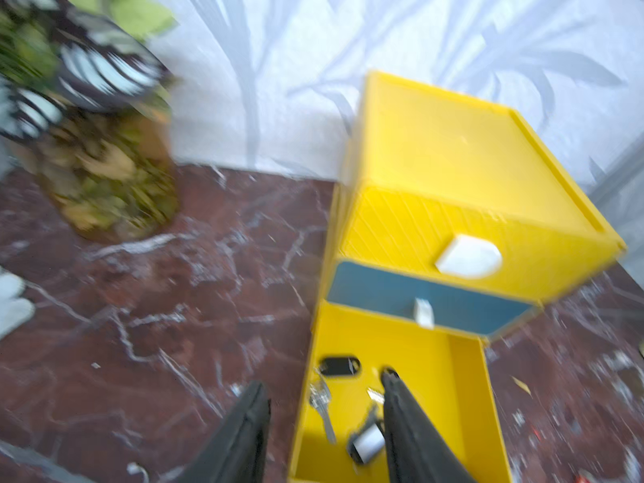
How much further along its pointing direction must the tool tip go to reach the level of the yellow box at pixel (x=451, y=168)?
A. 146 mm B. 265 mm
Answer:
A.
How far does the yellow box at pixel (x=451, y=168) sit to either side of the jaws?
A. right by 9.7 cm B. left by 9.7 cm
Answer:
A.
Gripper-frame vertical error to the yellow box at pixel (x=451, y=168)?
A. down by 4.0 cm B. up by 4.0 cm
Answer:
B.
